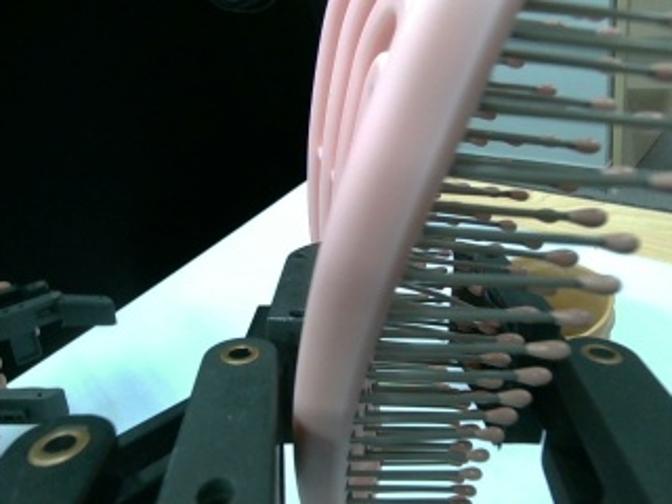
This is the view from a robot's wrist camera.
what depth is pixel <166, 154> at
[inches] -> 49.6
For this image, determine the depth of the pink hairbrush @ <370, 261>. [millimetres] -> 51
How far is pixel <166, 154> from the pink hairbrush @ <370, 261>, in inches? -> 52.0
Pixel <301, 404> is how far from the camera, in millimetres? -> 62
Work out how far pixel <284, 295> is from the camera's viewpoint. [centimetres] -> 8.9
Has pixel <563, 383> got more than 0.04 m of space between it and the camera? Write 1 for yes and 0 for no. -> 1
